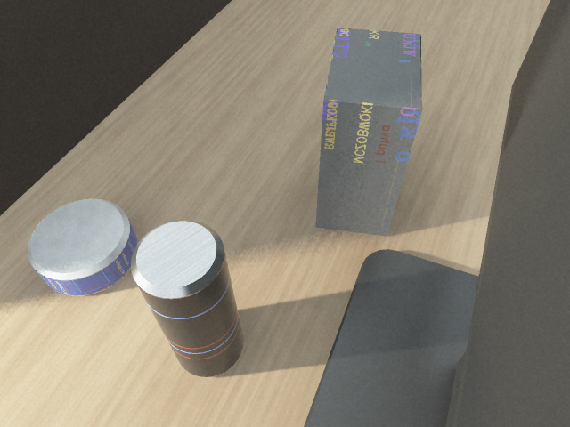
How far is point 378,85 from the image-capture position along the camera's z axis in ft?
1.068

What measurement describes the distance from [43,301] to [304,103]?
34.6 centimetres

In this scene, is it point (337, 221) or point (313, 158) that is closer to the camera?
point (337, 221)

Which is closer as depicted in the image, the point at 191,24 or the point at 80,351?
the point at 80,351

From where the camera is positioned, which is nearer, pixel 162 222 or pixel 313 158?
pixel 162 222

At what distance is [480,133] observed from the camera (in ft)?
1.676

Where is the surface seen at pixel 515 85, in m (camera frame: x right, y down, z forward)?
(0.208, -0.115, 0.415)

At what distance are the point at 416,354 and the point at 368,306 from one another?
0.051 metres

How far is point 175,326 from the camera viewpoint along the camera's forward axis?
276mm

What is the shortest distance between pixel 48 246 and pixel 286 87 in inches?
12.90

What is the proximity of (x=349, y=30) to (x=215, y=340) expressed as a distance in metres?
0.260

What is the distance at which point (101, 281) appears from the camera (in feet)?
1.257

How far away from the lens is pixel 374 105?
313 mm

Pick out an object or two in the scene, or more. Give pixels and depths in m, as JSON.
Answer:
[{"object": "can", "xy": [83, 246], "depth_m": 0.383}]

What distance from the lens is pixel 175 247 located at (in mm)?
261

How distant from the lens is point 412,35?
0.365m

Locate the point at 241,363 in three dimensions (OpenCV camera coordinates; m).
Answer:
(-0.033, 0.116, 0.355)

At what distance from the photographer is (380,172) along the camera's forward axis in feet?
1.189
